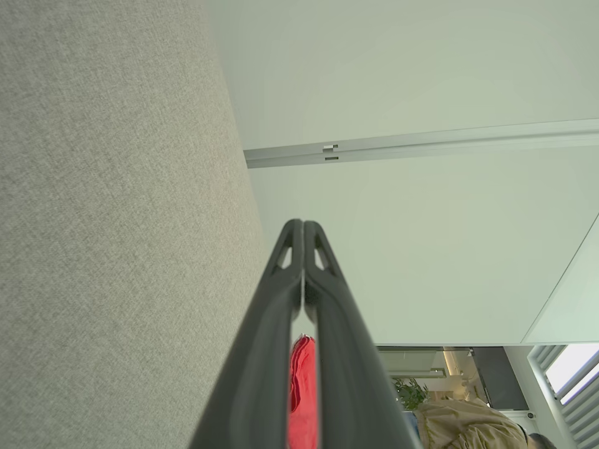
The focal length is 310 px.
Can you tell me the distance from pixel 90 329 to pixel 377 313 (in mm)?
1078

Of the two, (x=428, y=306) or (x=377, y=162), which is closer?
(x=377, y=162)

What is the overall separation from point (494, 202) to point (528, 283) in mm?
357

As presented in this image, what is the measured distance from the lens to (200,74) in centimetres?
26.9

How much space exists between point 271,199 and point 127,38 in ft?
2.267

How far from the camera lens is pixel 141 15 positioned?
0.619 ft

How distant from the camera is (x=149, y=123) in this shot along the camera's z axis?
194 mm

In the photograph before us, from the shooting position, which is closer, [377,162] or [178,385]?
[178,385]

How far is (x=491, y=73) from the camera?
601 millimetres

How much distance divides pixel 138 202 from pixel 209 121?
130 mm

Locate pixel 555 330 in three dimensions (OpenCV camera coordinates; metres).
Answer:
(0.895, 0.373, 1.074)

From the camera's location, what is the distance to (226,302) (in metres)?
0.305

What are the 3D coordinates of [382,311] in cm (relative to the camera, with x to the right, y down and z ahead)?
(29.2, 31.2, 110.8)

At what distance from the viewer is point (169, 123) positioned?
217 millimetres

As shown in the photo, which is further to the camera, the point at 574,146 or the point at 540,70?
the point at 574,146

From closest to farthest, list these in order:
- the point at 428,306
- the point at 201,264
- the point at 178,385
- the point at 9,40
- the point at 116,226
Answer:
the point at 9,40, the point at 116,226, the point at 178,385, the point at 201,264, the point at 428,306

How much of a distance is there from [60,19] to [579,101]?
856 mm

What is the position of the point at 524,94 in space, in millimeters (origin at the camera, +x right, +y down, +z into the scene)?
(461, -267, 618)

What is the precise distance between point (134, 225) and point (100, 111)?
6.7cm

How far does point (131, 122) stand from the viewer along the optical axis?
0.178 meters

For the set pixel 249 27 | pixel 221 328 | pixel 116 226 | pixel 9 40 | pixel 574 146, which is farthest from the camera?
pixel 574 146

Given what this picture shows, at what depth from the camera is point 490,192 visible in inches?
30.22

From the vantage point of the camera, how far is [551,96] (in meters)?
0.614
